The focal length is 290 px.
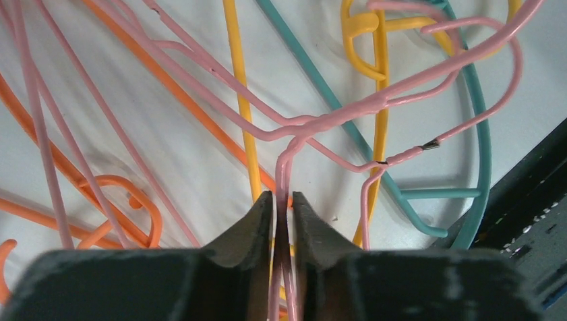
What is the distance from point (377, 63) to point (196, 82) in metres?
0.121

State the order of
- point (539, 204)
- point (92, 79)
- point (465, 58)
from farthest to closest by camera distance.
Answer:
point (539, 204) > point (92, 79) > point (465, 58)

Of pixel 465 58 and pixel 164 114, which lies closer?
pixel 465 58

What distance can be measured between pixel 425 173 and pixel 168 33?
0.207 m

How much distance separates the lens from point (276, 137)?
200mm

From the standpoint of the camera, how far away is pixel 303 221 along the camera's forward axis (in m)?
0.100

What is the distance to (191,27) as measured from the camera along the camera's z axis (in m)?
0.193

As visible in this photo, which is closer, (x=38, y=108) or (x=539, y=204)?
(x=38, y=108)

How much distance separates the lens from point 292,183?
0.212 metres

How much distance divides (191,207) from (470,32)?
0.232 m

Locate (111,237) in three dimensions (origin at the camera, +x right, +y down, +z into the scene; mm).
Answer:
(-128, 57, 215)

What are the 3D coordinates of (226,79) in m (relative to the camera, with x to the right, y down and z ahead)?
(-0.039, -0.056, 0.198)

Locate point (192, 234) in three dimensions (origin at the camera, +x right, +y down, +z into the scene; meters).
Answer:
(-0.068, 0.056, 0.217)

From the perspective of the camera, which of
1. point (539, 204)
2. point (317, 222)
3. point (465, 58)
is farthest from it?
point (539, 204)

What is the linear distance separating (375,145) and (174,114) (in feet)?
0.458

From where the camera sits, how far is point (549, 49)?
20.0cm

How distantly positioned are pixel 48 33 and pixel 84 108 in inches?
2.05

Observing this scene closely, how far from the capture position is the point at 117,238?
0.215 metres

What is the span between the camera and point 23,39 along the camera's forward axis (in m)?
0.192

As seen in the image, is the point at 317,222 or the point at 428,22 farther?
the point at 428,22

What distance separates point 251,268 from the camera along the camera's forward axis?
0.061 metres

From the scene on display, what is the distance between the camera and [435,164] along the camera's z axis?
212mm

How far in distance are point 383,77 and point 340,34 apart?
4.3 centimetres
